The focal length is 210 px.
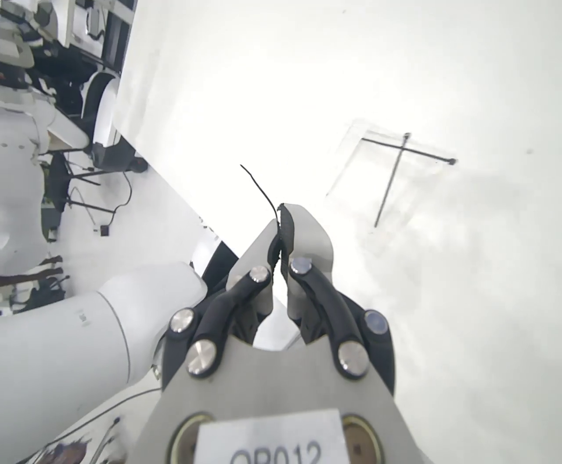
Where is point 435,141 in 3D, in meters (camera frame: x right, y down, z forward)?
(0.151, -0.080, 0.198)

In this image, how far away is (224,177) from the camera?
343 mm

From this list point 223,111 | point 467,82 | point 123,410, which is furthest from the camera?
point 123,410

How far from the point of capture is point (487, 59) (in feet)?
0.571

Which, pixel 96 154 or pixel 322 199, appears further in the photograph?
pixel 96 154

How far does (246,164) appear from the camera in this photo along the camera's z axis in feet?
1.044

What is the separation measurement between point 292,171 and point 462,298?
9.15 inches

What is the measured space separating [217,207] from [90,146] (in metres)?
1.840

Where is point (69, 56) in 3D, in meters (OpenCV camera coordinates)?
(-1.804, -1.389, 1.620)

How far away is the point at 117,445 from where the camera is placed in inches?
93.26

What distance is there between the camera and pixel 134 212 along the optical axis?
1.928 m

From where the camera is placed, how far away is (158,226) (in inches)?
68.22

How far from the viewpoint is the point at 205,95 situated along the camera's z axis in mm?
361

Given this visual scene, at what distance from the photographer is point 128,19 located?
1.085 meters

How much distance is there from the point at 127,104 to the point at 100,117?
134.6 centimetres

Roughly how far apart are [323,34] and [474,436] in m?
0.467

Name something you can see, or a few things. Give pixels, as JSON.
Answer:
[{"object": "thin black zip tie", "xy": [264, 194]}]

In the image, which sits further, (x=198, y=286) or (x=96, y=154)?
(x=96, y=154)
